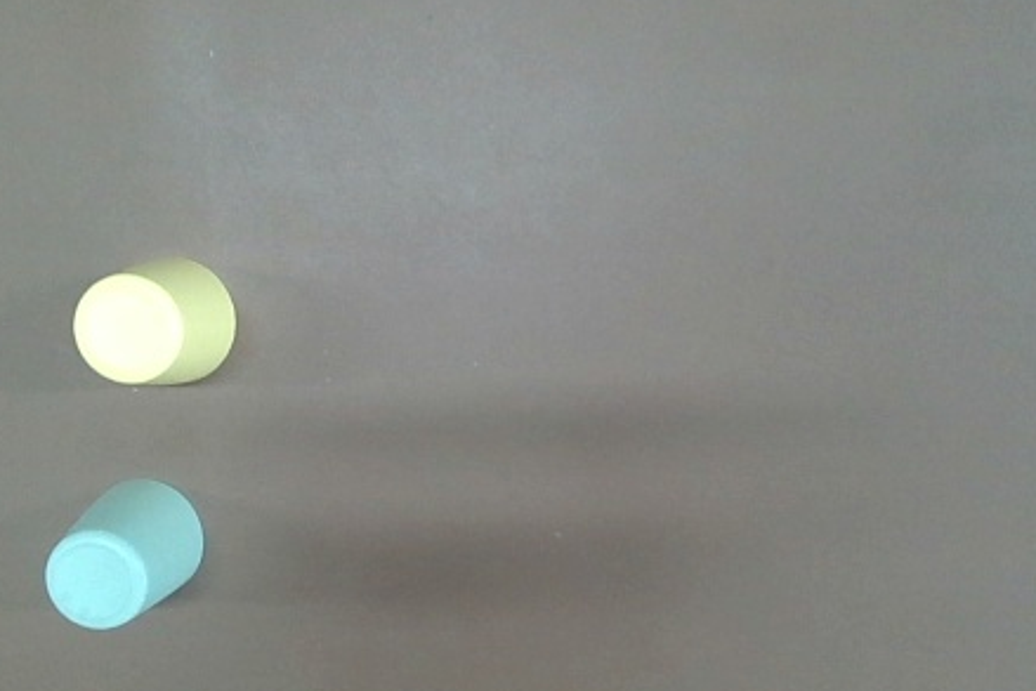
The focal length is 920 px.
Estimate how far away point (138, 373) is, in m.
0.471
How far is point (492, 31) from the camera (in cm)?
51.7
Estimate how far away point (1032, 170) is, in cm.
52.6
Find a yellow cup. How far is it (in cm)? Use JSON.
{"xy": [156, 324], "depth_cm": 46.6}
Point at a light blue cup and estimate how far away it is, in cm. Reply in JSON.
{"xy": [135, 548], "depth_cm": 48.0}
